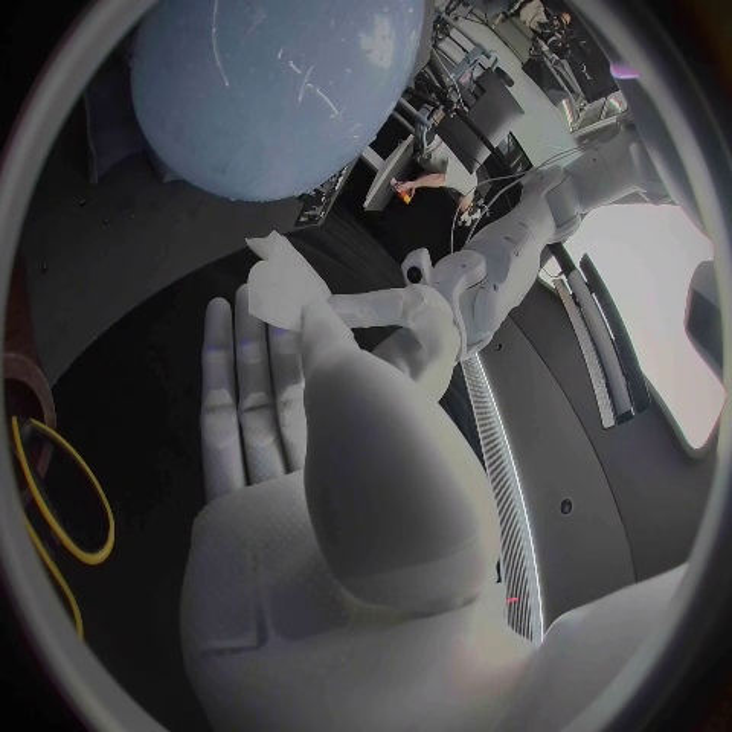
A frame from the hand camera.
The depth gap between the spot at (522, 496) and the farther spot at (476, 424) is 65 cm.
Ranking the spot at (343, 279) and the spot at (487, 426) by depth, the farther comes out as the spot at (487, 426).
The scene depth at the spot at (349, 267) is 143 cm.
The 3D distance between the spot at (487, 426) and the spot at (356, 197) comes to 260 cm.
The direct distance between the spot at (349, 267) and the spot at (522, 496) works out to 178 cm.
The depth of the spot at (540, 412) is 115 cm.
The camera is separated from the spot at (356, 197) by 233 cm.
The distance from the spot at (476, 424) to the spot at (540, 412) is 60 cm.
